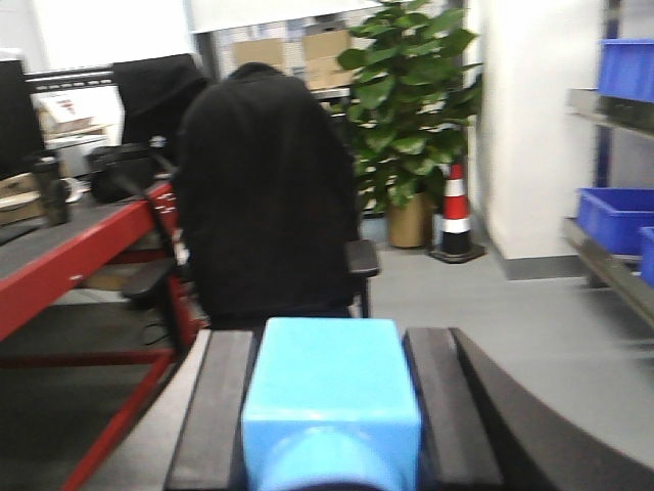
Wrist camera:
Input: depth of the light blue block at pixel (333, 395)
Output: 3.4in from the camera.
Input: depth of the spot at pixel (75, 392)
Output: 76.3in from the camera.
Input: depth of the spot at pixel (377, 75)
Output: 97.9in from the camera.
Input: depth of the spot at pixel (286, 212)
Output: 57.9in from the camera.
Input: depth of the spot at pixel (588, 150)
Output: 82.2in from the camera.
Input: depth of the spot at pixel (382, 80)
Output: 97.2in from the camera.
